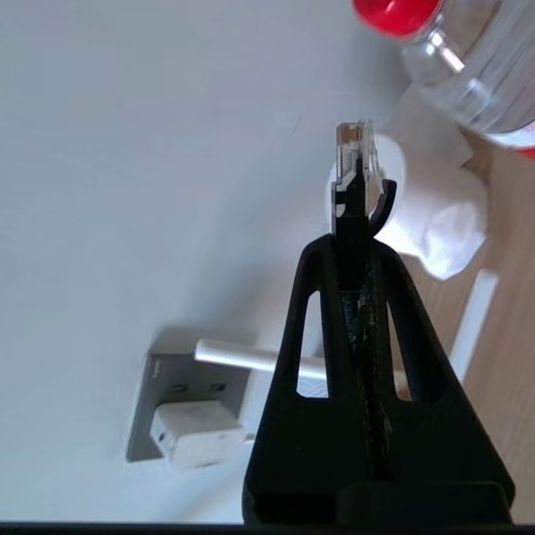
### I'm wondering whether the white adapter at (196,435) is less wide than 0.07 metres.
yes

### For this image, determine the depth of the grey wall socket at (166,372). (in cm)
It's roughly 38.4 centimetres from the lens.

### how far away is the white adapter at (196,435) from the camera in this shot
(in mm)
Roughly 361 millimetres.

